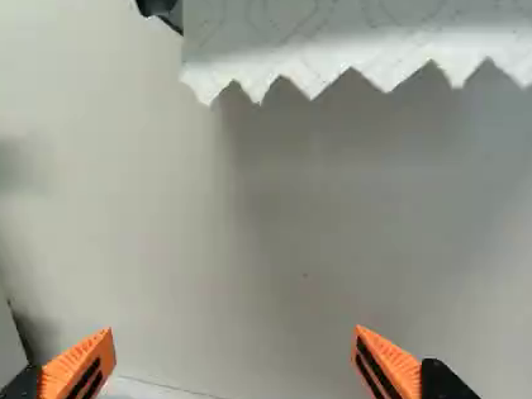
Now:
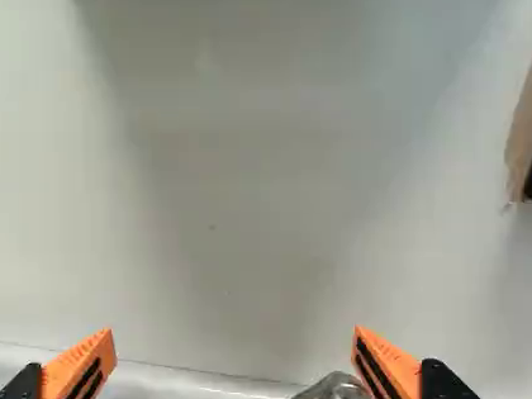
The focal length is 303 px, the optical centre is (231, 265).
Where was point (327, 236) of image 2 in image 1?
[415, 286]
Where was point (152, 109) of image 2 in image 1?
[266, 178]
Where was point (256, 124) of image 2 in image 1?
[356, 191]
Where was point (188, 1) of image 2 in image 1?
[308, 101]
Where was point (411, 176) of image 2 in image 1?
[496, 236]
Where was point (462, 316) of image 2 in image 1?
out of view
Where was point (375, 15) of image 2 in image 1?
[465, 111]
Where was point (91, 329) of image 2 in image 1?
[176, 363]
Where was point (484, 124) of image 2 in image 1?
out of view
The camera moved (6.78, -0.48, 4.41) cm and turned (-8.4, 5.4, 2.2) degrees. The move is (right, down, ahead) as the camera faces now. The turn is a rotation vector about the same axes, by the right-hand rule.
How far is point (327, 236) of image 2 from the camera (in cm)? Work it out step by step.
Same point in image 1: (415, 286)
Lens distortion: small
Without the rotation = (415, 286) rotated by (8.4, -5.4, -2.2) degrees = (378, 235)
Parallax in x = 378 - 327 = 51 px
Pixels from centre = 378 - 231 = 147 px
Depth = (focal length · move right - pixels from centre · move ahead) / parallax = (303 · 6.78 - 147 · 4.41) / 51 = (2054.34 - 648.27) / 51 = 1406.07 / 51 = 27.6 cm
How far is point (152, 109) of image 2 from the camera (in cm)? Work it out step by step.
Same point in image 1: (266, 178)
Lens distortion: small
Without the rotation = (266, 178) rotated by (8.4, -5.4, -2.2) degrees = (234, 127)
Parallax in x = 234 - 152 = 82 px
Pixels from centre = 234 - 231 = 3 px
Depth = (focal length · move right - pixels from centre · move ahead) / parallax = (303 · 6.78 - 3 · 4.41) / 82 = (2054.34 - 13.23) / 82 = 2041.11 / 82 = 24.9 cm
